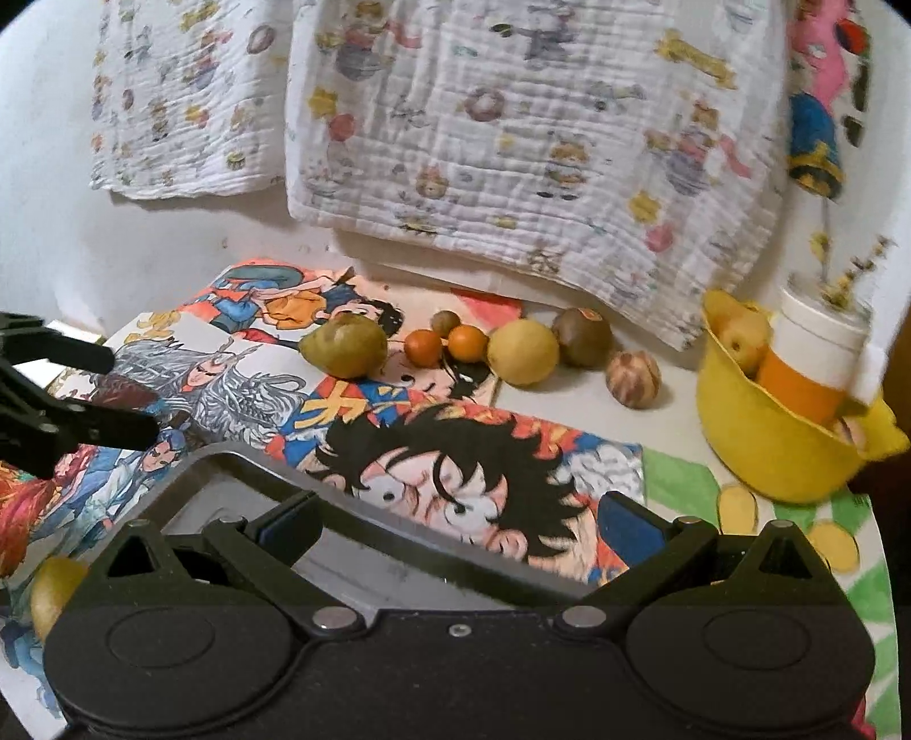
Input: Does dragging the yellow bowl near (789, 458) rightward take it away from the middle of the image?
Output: Yes.
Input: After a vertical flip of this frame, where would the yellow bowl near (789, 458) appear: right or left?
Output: Right.
